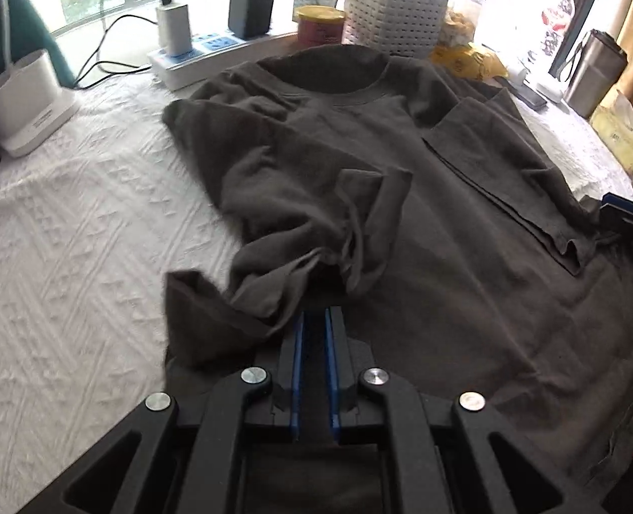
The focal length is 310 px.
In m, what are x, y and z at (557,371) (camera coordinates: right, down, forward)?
(0.166, 0.082, 0.154)

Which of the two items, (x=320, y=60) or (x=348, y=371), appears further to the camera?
(x=320, y=60)

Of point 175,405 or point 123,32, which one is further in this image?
point 123,32

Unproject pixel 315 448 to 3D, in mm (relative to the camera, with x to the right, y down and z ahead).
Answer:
(0, 88, 122)

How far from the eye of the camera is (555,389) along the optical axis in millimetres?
147

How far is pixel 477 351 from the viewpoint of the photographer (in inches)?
6.14

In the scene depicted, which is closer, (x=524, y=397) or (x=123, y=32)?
(x=524, y=397)

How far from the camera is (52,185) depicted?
0.176 meters

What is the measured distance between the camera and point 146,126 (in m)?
0.223

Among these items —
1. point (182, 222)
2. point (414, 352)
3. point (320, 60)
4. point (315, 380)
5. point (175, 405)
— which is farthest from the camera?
point (320, 60)

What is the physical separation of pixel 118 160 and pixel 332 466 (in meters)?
0.251

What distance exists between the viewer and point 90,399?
12.1 cm

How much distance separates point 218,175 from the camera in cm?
17.4

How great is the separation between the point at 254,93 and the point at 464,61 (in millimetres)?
272

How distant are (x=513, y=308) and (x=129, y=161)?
298 mm

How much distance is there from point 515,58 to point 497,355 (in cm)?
57.9

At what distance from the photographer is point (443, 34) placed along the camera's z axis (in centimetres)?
28.0

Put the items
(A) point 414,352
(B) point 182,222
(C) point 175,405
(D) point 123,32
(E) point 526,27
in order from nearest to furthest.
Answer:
(C) point 175,405 < (A) point 414,352 < (B) point 182,222 < (D) point 123,32 < (E) point 526,27

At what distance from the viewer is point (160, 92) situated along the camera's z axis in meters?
0.250

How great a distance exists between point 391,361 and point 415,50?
330 millimetres

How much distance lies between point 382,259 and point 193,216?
12.0cm

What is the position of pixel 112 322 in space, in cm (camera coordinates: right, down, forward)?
(-11.5, 3.9, 14.5)

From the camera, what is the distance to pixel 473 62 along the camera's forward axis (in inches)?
11.60
